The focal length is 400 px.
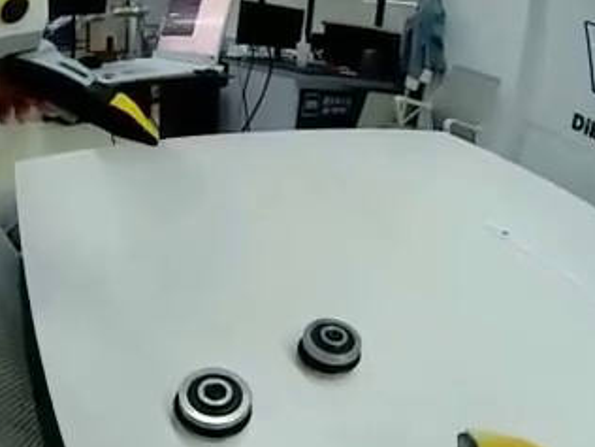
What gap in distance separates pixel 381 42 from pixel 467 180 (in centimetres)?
235.2

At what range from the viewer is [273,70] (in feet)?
7.101

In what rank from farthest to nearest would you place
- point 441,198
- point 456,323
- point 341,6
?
point 341,6
point 441,198
point 456,323

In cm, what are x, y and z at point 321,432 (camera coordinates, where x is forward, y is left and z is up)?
(21.0, -1.8, -11.9)

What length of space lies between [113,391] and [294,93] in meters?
2.100

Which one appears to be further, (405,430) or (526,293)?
(526,293)

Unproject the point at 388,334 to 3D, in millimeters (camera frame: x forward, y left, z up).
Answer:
(302, -74, -85)

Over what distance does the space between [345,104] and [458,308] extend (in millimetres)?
2125

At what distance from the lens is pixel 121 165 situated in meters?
0.528

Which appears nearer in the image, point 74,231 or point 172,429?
point 172,429

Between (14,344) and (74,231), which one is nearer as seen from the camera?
(14,344)

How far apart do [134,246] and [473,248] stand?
15.67 inches

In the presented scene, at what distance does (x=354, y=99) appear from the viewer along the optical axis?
7.643 ft

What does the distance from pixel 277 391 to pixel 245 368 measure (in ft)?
0.089

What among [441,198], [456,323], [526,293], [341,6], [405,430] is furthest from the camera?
[341,6]

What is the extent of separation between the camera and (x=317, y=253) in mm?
396

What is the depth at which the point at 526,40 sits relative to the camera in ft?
6.228

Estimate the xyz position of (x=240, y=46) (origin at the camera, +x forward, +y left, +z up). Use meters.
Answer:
(2.499, 0.341, 1.200)

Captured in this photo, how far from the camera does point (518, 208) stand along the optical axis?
2.192ft

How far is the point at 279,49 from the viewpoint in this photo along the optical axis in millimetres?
2563

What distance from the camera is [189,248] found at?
0.363m

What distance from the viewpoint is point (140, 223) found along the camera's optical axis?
39.0 centimetres

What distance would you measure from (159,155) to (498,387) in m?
0.545
